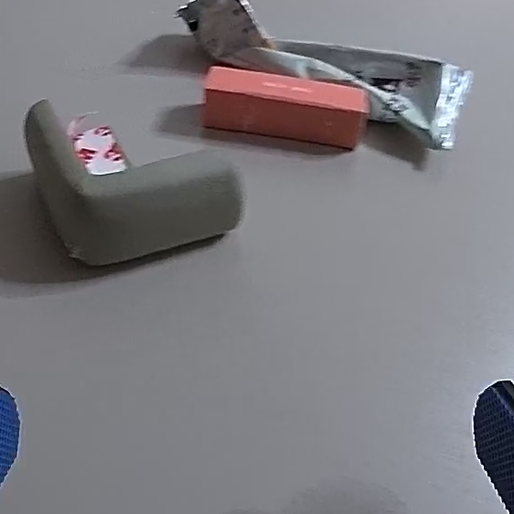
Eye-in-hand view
Which is the more faraway one, the grey corner guard seen at [132, 213] or the orange box seen at [248, 101]? Tell me briefly.
Answer:
Farther: the orange box
Planning a pinch grasp: is the orange box seen at [248, 101] narrower than the 0.05 m finger gap?
Answer:
Yep
What is the length of the orange box seen at [248, 101] at its widest or tallest, whichever is longer? Round it. Tell me briefly.
Answer:
0.07 m end to end.
